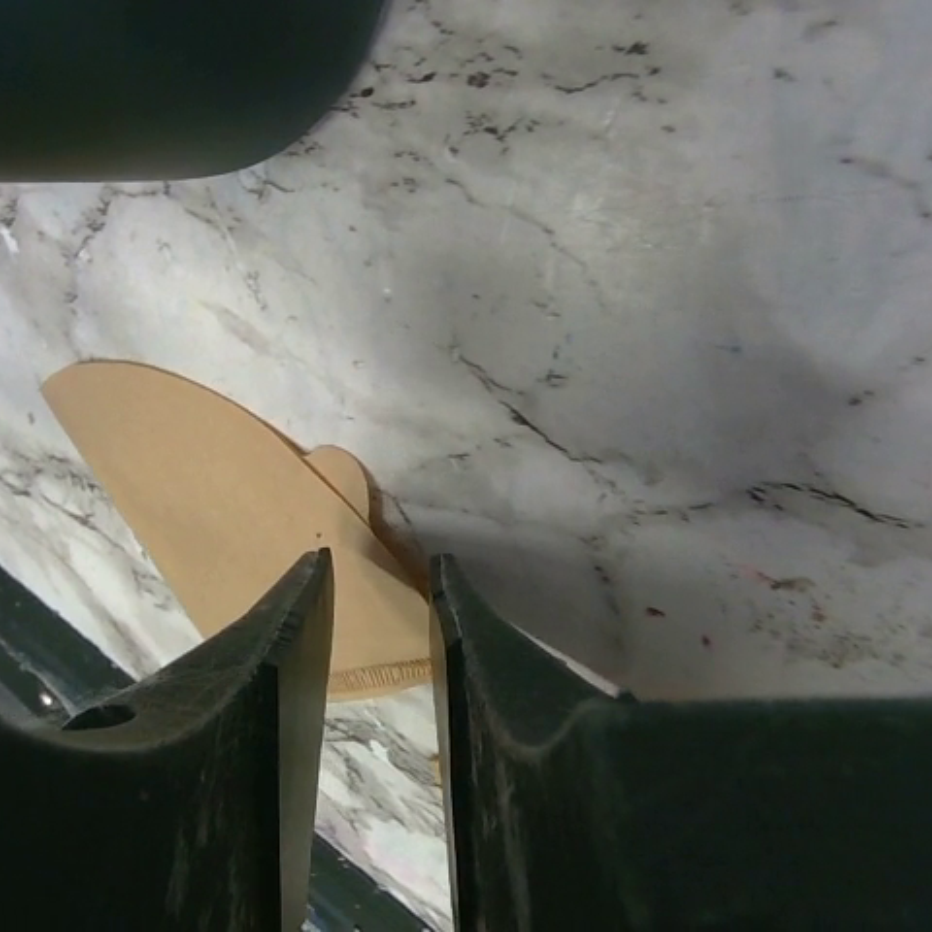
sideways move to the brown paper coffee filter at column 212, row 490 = 4.4 centimeters to the left
